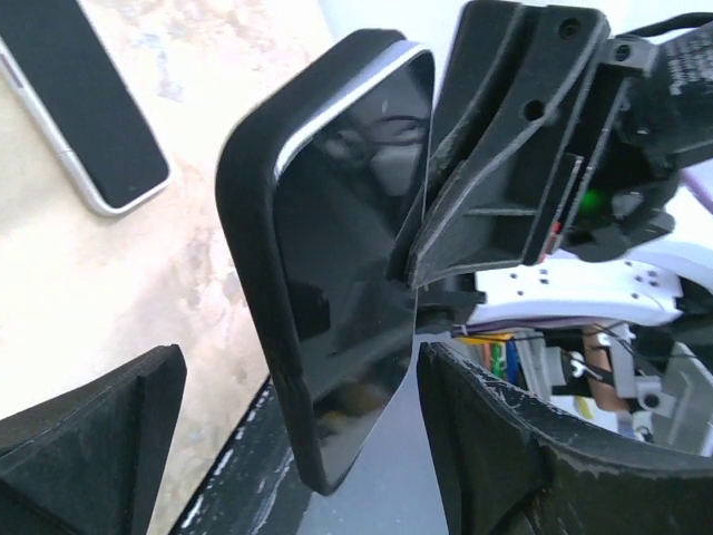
[request] Are my finger tips less than 20 cm off from the phone @ (39, 36)?
Options: No | Yes
[reply] No
